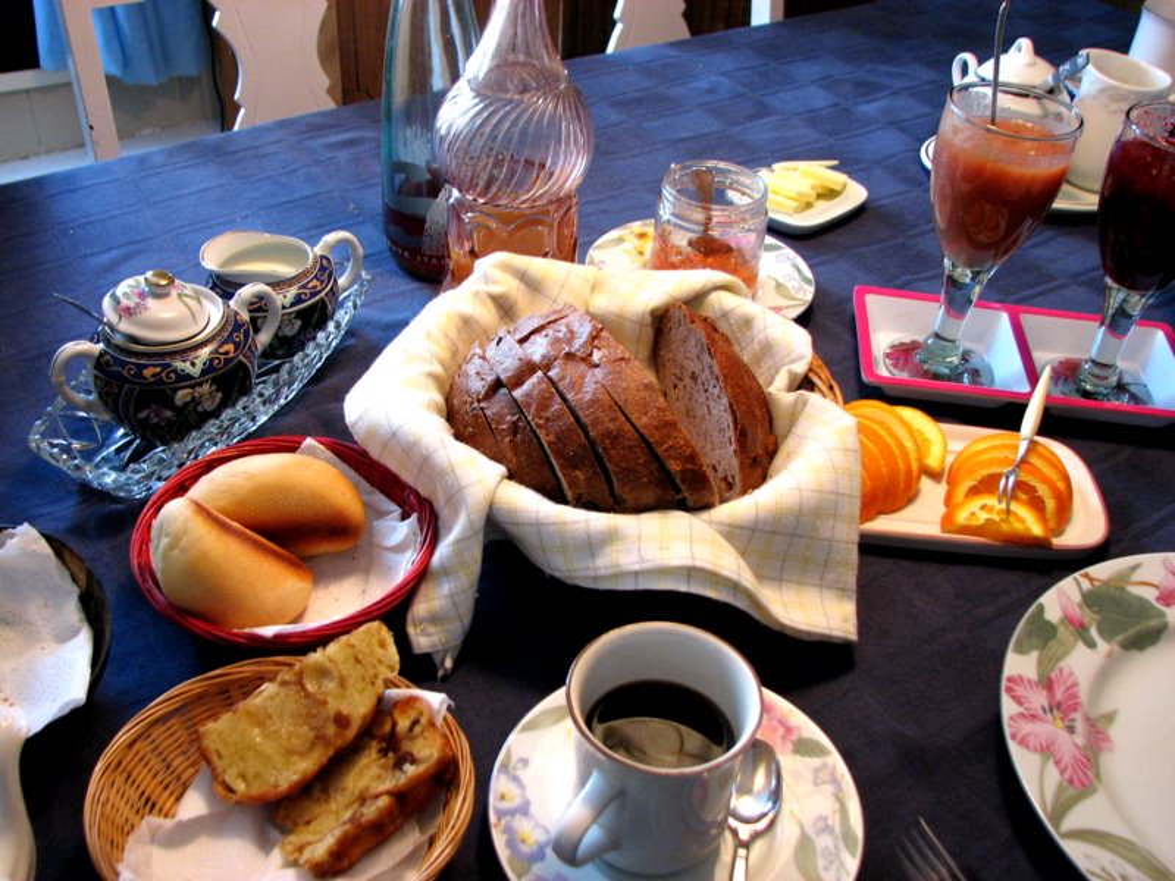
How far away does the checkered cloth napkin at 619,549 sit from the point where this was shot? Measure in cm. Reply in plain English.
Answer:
In this image, the depth of the checkered cloth napkin at 619,549 is roughly 79 cm.
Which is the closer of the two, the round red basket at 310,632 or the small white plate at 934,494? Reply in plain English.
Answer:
Depth-wise, of the round red basket at 310,632 and the small white plate at 934,494, the nearer is the round red basket.
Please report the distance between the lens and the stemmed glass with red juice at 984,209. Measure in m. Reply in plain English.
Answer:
The distance from the camera to the stemmed glass with red juice at 984,209 is 0.96 m.
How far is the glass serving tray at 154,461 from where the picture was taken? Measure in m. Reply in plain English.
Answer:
In camera coordinates, the glass serving tray at 154,461 has a depth of 0.88 m.
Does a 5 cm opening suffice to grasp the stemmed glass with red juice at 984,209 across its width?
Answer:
no
